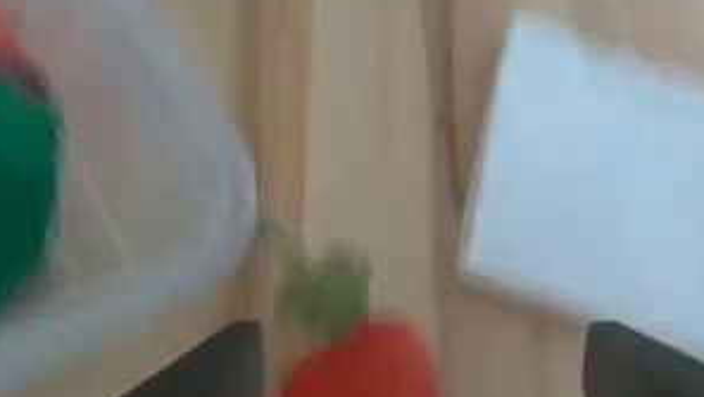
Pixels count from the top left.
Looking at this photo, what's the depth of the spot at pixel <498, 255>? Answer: 23.7 cm
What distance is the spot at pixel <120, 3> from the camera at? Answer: 25.8 cm
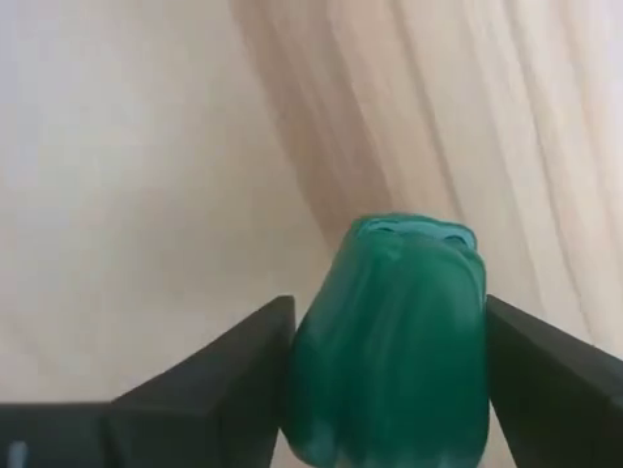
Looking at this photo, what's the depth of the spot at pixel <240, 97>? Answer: 12.7 cm
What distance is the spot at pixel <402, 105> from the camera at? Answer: 13.4 cm
